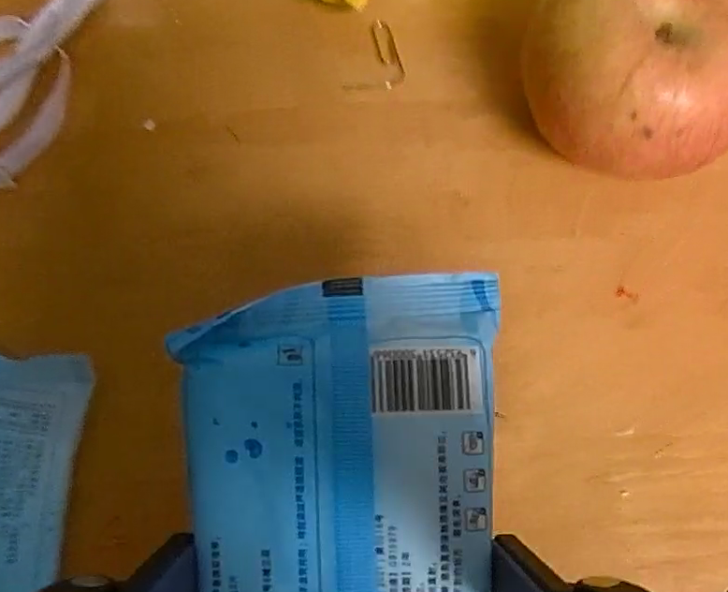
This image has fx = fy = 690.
Q: Is the surface at column 717, row 347 nearer than 20 inches to the camera or not?
A: Yes
Q: Let me know the depth of the surface at column 726, row 123. Tell me briefly.
A: Roughly 6.3 inches from the viewpoint.
Q: Compute the depth of the surface at column 712, row 246 in camera coordinates. Tell me briefly.
A: It's roughly 8.5 inches from the lens.
Q: Nearer to camera: the surface at column 702, row 551, or the surface at column 235, row 27? Tell me briefly.
A: That would be the surface at column 702, row 551.
Q: What's the camera depth reading for the surface at column 723, row 318? Tell me briefly.
A: 8.3 inches, roughly.
